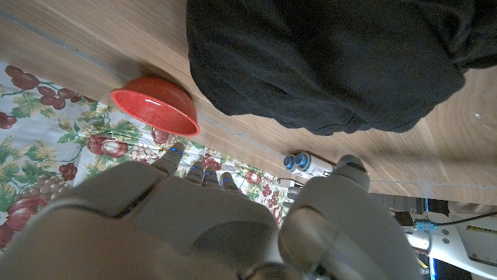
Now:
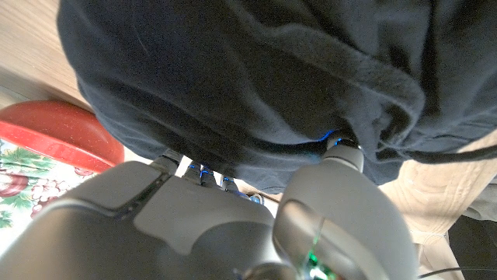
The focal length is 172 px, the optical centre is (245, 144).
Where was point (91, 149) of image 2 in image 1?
[180, 109]
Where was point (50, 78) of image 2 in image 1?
[152, 56]
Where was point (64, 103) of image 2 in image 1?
[157, 77]
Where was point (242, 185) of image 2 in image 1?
[290, 143]
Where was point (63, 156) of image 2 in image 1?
[154, 122]
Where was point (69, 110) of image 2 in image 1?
[162, 81]
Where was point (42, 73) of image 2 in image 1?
[147, 53]
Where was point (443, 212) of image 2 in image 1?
out of view
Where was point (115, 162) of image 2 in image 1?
[194, 120]
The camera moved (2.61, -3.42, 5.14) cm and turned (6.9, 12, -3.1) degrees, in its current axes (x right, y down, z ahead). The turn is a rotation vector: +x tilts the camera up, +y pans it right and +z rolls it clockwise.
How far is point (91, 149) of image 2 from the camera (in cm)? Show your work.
In image 1: (180, 109)
Lens distortion: small
Corrected for the turn = (180, 109) rotated by (-6.9, -12, 3.1) degrees = (138, 123)
Disparity in x = 138 - 91 = 47 px
Pixels from centre = 138 - 245 = -107 px
Depth = (focal length * move right - pixels from centre * move ahead) / disparity = (172 * 2.61 - (-107) * 5.14) / 47 = (448.92 - (-549.98)) / 47 = 998.9 / 47 = 21.3 cm
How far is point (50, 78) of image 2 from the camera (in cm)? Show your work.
In image 1: (152, 56)
Lens distortion: small, but non-square pixels can throw off triangulation
Depth by eye: about 19.0 cm
